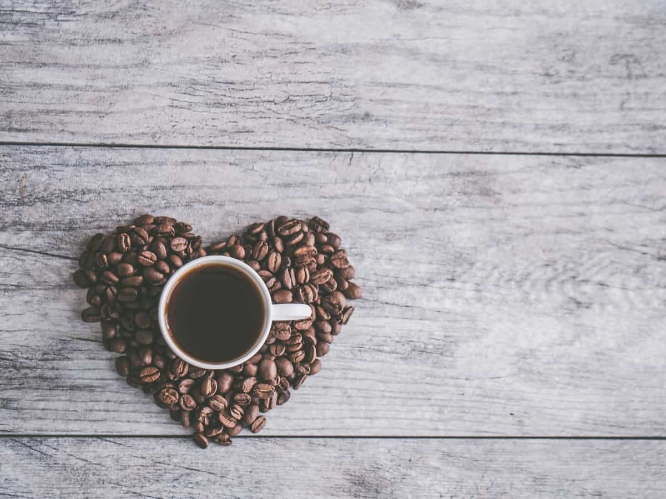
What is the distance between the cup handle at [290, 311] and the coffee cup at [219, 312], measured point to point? Around 4.3 cm.
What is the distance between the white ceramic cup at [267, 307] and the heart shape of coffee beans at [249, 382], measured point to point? Around 5.5 cm.
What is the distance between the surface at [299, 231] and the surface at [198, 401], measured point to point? Around 11.6 cm.
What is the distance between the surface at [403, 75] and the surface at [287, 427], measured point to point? Around 22.6 cm.
